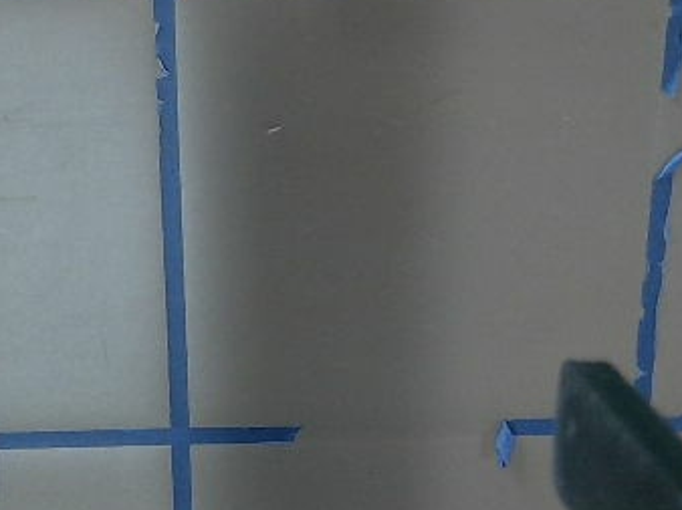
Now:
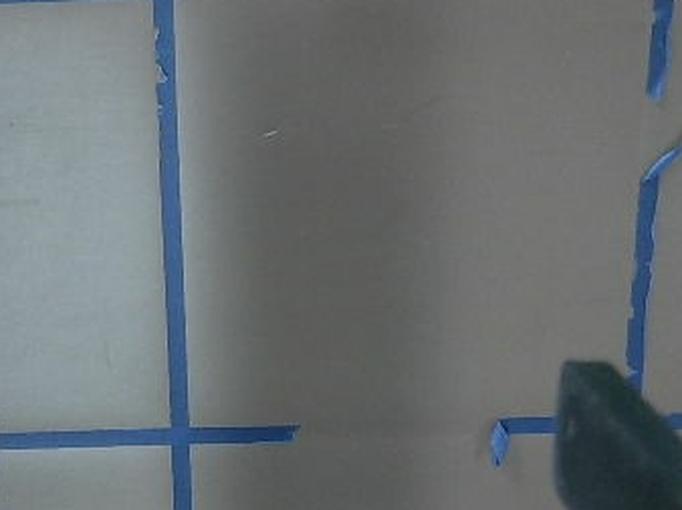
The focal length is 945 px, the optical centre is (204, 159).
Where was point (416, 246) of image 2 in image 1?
[422, 246]
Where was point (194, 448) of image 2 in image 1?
[194, 449]
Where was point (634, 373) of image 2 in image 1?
[643, 375]
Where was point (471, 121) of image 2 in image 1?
[479, 118]
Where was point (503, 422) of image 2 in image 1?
[509, 423]
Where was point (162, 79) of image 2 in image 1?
[162, 74]
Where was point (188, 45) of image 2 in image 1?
[189, 39]
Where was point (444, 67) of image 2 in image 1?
[453, 62]
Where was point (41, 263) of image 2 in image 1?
[38, 261]
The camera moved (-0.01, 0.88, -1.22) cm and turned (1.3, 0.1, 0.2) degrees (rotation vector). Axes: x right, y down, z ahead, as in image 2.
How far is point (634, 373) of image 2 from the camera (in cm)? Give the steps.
Same point in image 1: (643, 375)
Lens distortion: small
With the camera's turn undone = (643, 375) rotated by (-1.3, -0.1, -0.2) degrees = (644, 396)
Shift in y = 396 - 373 = 23 px
Pixels from centre = 396 - 159 = 237 px
Depth = (focal length × move down - pixels from centre × move ahead) / shift = (945 × 0.88 - 237 × (-1.22)) / 23 = (831.6 - (-289.14)) / 23 = 1120.74 / 23 = 48.7 cm
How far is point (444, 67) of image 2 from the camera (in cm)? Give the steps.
Same point in image 1: (453, 62)
Lens distortion: small
With the camera's turn undone = (453, 62) rotated by (-1.3, -0.1, -0.2) degrees = (450, 83)
Shift in y = 83 - 67 = 16 px
Pixels from centre = 83 - 159 = -76 px
Depth = (focal length × move down - pixels from centre × move ahead) / shift = (945 × 0.88 - (-76) × (-1.22)) / 16 = (831.6 - 92.72) / 16 = 738.88 / 16 = 46.2 cm
